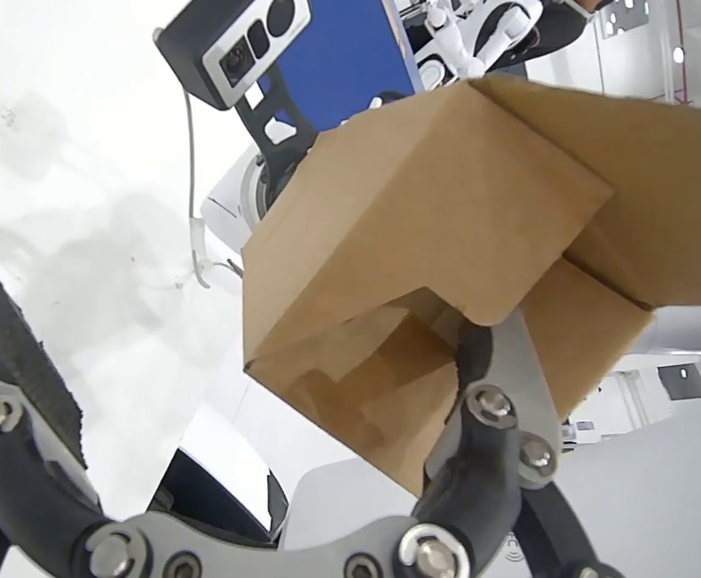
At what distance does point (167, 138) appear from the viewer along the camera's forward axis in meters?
0.41

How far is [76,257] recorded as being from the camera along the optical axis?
293 millimetres

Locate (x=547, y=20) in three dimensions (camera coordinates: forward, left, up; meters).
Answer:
(2.232, -0.989, 1.348)

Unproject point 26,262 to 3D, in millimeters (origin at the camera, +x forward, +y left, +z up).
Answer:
(255, 221, 18)

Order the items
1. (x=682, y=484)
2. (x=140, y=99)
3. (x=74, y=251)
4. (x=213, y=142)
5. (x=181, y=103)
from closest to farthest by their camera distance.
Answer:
(x=74, y=251)
(x=682, y=484)
(x=140, y=99)
(x=181, y=103)
(x=213, y=142)

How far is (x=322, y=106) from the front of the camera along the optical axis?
3.858 ft

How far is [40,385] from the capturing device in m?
0.08

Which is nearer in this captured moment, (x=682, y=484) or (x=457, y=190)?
(x=457, y=190)

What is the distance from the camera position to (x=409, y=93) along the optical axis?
1146 millimetres

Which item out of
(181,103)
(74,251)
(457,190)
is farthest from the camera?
(181,103)

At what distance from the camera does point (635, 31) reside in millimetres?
5771

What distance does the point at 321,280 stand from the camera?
106mm

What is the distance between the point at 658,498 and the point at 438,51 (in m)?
2.30

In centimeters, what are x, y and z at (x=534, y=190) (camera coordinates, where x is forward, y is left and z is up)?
(10.5, -4.2, 2.3)

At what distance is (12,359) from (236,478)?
0.90 m

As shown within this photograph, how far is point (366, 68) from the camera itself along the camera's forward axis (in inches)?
43.53

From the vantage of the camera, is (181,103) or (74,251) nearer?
(74,251)

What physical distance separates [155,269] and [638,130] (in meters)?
0.36

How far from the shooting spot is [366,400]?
0.438 feet

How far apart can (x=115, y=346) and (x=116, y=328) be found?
14 millimetres

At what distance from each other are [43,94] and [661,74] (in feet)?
25.03

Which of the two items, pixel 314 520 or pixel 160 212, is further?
pixel 314 520

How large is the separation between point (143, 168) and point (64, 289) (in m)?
0.15
